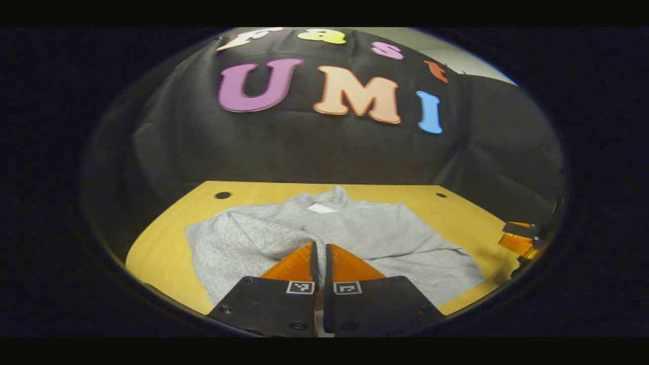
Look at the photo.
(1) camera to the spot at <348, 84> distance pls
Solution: about 460 mm
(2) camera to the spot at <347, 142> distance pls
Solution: about 557 mm
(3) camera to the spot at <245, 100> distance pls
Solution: about 417 mm
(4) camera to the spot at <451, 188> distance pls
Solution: about 660 mm
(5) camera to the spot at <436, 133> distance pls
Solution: about 553 mm
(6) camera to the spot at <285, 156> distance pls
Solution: about 552 mm
